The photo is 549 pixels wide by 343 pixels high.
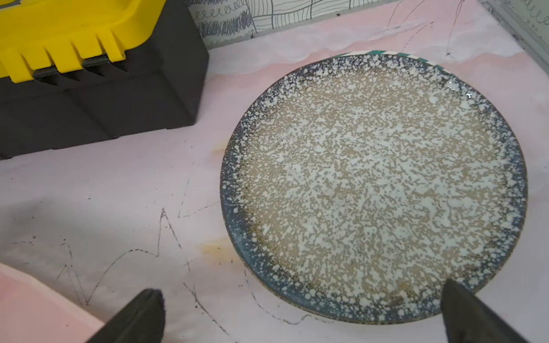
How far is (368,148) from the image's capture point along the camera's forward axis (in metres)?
0.310

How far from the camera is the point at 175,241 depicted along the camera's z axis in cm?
32.2

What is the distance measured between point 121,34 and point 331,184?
23.7 cm

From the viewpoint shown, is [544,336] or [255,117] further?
[255,117]

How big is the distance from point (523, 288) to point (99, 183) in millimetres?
444

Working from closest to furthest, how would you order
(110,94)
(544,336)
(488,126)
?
(544,336) < (488,126) < (110,94)

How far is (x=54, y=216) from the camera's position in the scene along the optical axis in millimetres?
383

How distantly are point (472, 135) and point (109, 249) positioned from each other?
38.4 centimetres

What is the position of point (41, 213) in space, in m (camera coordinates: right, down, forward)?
(-0.278, 0.044, 0.392)

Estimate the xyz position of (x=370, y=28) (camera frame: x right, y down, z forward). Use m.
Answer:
(0.143, -0.198, 0.412)

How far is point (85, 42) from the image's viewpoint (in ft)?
0.904

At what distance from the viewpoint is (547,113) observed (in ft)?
0.903

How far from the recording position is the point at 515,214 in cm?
22.0

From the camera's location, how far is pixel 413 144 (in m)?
0.296

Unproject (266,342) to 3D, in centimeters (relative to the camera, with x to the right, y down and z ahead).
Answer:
(-0.4, 12.3, 25.3)

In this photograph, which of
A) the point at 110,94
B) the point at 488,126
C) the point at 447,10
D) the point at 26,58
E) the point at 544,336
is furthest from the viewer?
the point at 447,10

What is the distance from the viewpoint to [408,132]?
0.304 metres

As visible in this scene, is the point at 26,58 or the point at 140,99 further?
the point at 140,99

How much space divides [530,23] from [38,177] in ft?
2.313

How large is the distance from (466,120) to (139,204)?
362mm

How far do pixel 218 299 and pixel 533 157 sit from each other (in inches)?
12.29

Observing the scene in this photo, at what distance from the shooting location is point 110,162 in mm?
409

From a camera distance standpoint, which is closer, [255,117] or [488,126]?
[488,126]
